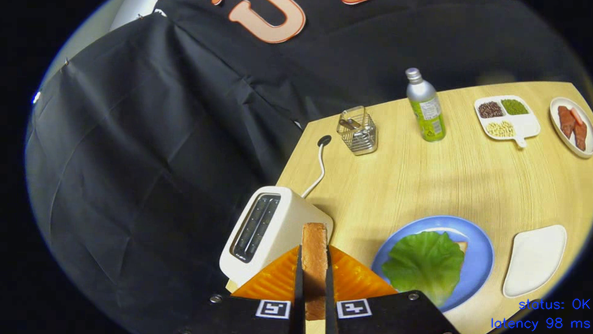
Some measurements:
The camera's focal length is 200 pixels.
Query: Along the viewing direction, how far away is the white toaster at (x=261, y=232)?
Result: 31.9 cm.
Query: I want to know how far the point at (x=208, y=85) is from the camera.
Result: 91.5 cm.
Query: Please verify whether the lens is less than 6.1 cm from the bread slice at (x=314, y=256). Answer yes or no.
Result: No.
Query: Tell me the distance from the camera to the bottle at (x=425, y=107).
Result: 31.8 cm.
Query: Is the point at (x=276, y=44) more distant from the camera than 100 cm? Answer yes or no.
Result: No.
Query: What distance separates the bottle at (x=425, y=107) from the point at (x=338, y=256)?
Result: 36.2 cm.
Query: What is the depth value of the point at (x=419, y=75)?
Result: 28.5 cm.
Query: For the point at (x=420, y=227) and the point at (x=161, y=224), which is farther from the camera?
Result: The point at (x=161, y=224).
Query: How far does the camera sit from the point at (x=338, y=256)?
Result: 12.1 cm.
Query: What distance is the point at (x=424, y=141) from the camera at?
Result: 40.7 cm.
